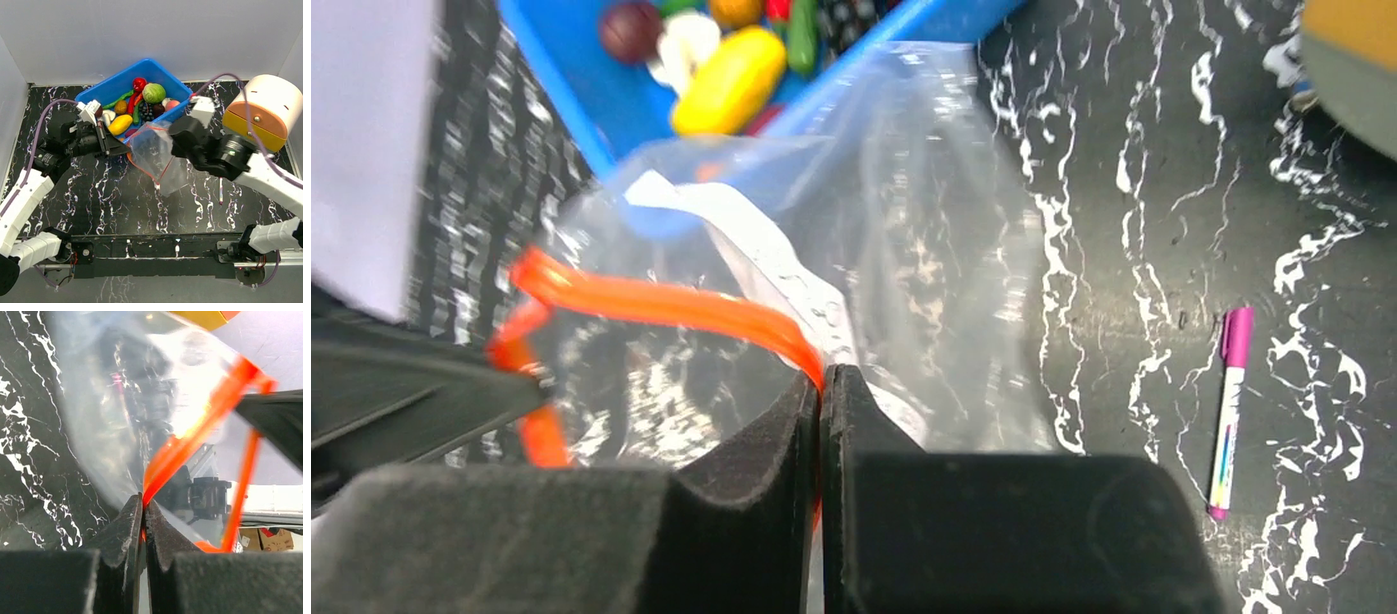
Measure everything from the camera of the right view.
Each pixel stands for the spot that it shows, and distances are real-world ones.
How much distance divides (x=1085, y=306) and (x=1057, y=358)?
44 millimetres

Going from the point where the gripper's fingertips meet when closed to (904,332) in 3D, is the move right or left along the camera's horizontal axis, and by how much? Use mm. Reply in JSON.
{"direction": "right", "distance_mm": 48}

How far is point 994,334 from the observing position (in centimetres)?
42.6

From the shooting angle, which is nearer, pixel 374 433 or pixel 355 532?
pixel 355 532

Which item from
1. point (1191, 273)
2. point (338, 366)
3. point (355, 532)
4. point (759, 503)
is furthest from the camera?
point (1191, 273)

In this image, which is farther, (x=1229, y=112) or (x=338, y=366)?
(x=1229, y=112)

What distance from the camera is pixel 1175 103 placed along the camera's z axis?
40.6cm

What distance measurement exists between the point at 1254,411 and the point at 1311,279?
9.6cm

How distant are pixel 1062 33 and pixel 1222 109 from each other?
13.3cm

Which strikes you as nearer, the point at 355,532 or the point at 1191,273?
the point at 355,532

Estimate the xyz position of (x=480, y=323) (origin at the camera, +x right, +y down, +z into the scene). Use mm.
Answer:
(-401, 12, 590)

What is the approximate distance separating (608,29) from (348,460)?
0.43 metres

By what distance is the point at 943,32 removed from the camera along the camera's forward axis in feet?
1.32

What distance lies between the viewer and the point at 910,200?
1.509 ft

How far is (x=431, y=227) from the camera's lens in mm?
631

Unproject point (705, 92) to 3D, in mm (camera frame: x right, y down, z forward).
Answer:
(-126, -187, 470)

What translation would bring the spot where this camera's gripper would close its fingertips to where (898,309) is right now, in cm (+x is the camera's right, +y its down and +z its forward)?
(4.3, -2.0, 30.2)

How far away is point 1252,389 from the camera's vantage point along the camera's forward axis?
1.211 ft

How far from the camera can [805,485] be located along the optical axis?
107 mm

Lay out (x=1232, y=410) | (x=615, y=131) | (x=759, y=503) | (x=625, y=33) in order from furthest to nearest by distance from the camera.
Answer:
(x=625, y=33)
(x=615, y=131)
(x=1232, y=410)
(x=759, y=503)

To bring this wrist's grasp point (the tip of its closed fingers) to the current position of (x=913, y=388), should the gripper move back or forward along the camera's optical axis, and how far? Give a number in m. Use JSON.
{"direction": "forward", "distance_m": 0.291}

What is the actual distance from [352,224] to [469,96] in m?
0.19

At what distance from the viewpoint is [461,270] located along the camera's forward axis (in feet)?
2.00

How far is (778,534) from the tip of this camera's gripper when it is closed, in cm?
7.7

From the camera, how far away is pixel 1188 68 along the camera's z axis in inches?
15.97

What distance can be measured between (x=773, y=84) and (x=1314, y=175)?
1.355 ft

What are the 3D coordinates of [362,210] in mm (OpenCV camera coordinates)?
(-558, -116, 621)
